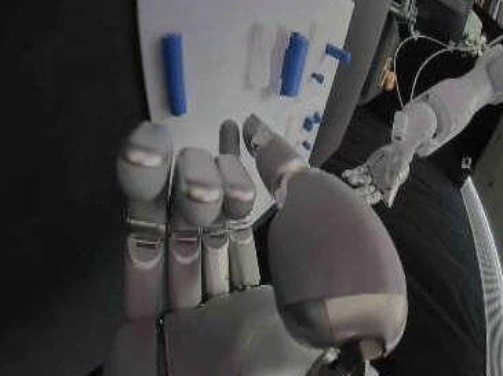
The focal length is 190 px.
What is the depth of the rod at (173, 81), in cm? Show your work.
Physical size ≈ 4.9 cm
Edges: (170, 33), (176, 115)
Size in the image = √((176 − 170)² + (115 − 33)²) = 82 px
Distance from the camera = focal length × physical size ÷ size in the image = 190 × 4.9 ÷ 82 = 11.4 cm
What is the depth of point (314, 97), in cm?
33.6
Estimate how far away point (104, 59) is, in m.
0.086
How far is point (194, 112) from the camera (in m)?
0.162
